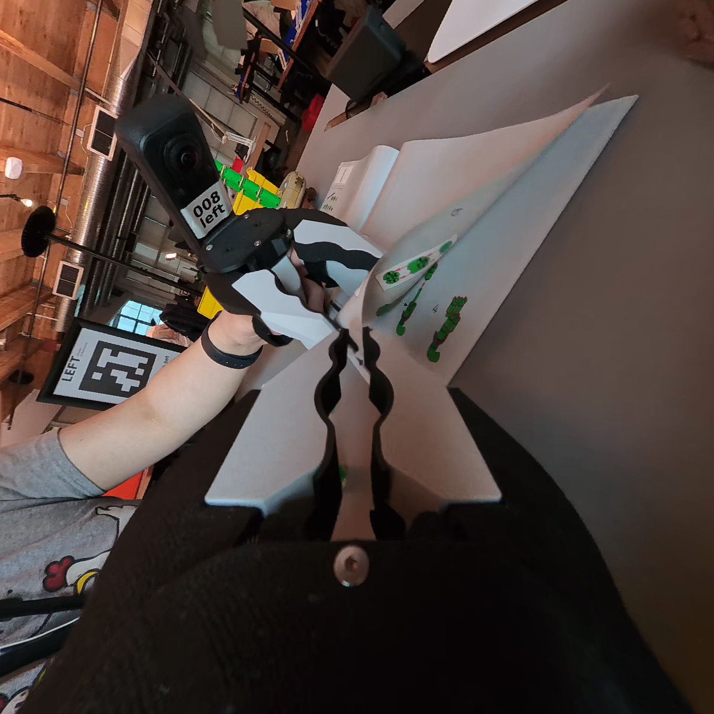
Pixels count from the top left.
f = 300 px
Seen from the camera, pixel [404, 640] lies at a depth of 4 centimetres.
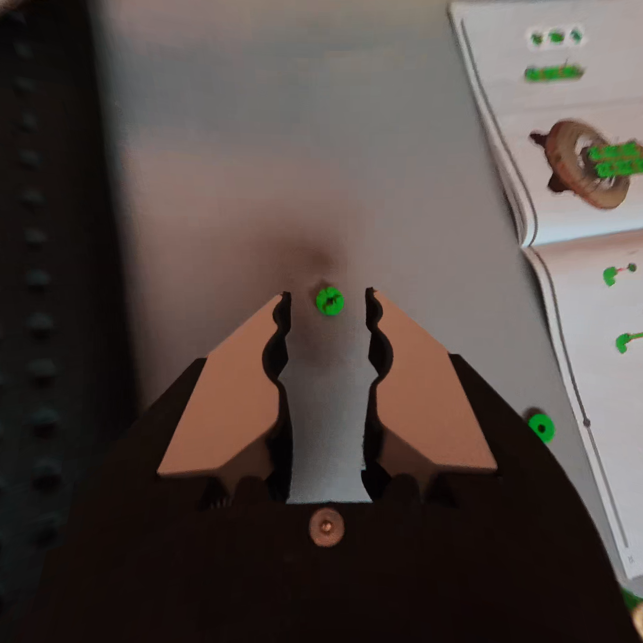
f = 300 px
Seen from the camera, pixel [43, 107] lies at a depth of 16 centimetres.
